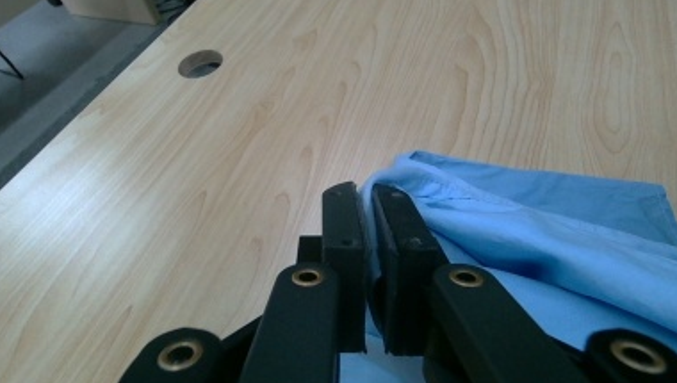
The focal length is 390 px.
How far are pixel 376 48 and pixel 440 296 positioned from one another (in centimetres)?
36.4

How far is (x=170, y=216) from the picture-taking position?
0.963ft

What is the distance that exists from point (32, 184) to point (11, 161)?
55.67 inches

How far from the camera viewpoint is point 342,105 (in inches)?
13.65

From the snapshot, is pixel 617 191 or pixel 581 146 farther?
pixel 581 146

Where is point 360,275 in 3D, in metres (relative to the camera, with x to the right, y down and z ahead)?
(0.004, 0.017, 0.079)

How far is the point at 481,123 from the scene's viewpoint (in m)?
0.318

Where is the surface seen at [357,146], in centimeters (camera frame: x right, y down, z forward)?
(1.5, -3.6, 31.6)

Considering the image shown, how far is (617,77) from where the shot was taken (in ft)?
1.092

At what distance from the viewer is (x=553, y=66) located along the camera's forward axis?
34.9cm

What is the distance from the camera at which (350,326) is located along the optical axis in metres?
0.078

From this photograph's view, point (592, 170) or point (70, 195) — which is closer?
point (592, 170)

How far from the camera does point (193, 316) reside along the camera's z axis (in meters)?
0.243

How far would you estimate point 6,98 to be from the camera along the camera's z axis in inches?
63.89

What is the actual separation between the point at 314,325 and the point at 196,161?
0.966ft

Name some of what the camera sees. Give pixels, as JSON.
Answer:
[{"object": "blue cloth", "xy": [521, 237]}]

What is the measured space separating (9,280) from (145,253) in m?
0.103

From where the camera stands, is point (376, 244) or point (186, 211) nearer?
point (376, 244)
